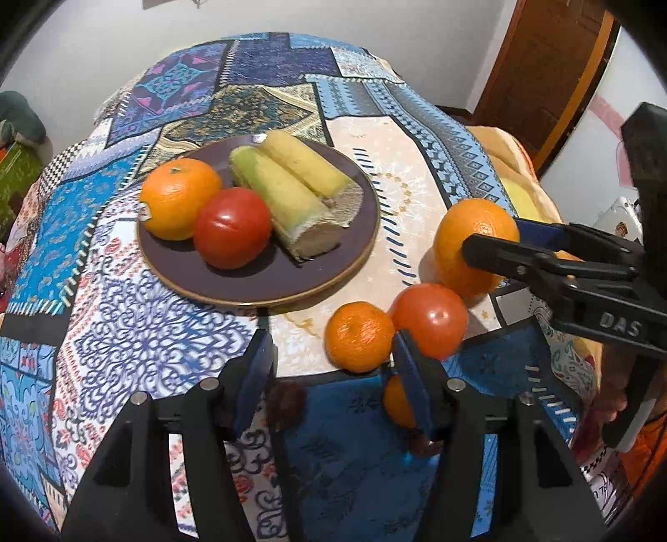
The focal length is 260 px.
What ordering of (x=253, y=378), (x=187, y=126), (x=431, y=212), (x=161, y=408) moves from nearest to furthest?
(x=161, y=408) < (x=253, y=378) < (x=431, y=212) < (x=187, y=126)

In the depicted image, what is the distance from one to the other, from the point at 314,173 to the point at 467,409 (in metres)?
0.173

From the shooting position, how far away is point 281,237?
0.515ft

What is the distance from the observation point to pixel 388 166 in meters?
0.238

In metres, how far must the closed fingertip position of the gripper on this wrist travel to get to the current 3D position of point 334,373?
0.022

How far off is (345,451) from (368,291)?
3.94 inches

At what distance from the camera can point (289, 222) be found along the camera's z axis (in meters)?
0.150

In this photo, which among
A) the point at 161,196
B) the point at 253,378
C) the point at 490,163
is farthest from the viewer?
the point at 490,163

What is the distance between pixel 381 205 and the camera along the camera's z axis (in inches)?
8.51

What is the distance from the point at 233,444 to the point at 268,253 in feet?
0.394

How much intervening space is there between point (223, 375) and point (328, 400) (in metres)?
0.064

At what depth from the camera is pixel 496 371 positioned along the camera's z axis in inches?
5.49

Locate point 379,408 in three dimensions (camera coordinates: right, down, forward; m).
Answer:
(0.025, 0.075, 0.122)

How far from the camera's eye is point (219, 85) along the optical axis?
0.303 m

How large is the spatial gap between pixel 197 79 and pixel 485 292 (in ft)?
1.656

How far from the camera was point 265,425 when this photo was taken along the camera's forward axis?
0.107 m

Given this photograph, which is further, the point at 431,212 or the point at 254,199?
the point at 431,212

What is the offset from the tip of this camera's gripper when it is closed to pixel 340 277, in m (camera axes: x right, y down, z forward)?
(0.004, -0.030, 0.022)

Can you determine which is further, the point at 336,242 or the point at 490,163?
the point at 490,163

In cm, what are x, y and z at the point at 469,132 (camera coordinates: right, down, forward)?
(17.0, -17.2, 25.7)

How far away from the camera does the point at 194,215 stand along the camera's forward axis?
0.140 m

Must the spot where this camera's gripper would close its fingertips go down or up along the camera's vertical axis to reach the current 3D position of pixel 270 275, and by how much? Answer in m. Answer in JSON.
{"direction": "up", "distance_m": 0.031}

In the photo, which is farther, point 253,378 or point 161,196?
point 161,196

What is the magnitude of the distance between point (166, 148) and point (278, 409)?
315mm

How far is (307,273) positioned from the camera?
6.26 inches

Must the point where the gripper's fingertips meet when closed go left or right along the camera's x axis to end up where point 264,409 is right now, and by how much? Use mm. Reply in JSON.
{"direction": "left", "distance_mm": 35}

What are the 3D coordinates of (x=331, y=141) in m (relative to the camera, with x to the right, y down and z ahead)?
(-0.004, -0.144, 0.263)
